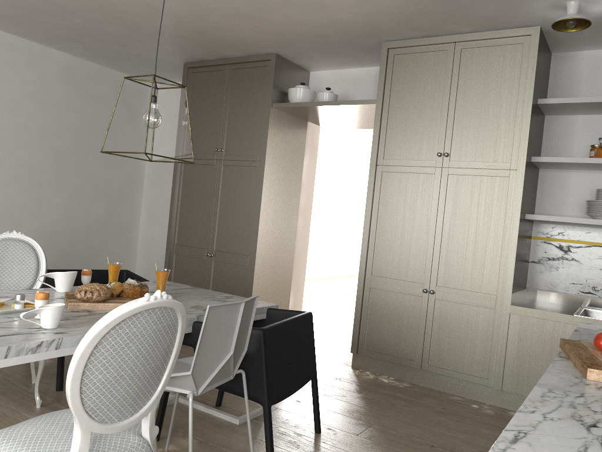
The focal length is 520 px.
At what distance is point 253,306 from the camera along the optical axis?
2.06 meters

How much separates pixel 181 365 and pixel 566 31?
2724 millimetres

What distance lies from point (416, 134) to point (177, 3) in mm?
1825

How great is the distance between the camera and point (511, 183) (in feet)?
10.7

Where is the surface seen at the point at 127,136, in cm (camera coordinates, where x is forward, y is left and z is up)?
(560, 186, 96)

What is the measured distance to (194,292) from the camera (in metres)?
2.92

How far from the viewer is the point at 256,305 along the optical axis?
81.4 inches

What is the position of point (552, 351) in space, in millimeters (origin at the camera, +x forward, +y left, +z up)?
(3097, -1497, -746)

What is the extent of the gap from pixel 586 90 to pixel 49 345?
355 cm

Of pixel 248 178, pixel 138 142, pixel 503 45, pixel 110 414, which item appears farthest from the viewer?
pixel 138 142

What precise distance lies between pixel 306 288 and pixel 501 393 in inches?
185

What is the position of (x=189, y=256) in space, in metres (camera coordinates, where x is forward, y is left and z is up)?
(4.73, 1.01, -0.28)

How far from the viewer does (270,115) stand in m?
4.28

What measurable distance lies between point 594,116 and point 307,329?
2.48 meters

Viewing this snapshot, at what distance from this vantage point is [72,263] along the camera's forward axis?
204 inches

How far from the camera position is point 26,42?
461 cm

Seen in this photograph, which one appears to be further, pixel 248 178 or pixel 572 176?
pixel 248 178

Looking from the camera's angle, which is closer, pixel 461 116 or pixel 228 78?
pixel 461 116

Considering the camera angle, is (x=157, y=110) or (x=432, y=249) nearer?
(x=157, y=110)

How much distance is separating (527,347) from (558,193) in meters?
1.12

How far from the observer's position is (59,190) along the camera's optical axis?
499 centimetres

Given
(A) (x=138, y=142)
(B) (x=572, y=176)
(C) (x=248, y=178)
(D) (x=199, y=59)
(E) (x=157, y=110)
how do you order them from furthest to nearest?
(A) (x=138, y=142)
(D) (x=199, y=59)
(C) (x=248, y=178)
(B) (x=572, y=176)
(E) (x=157, y=110)

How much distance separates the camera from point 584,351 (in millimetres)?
1523
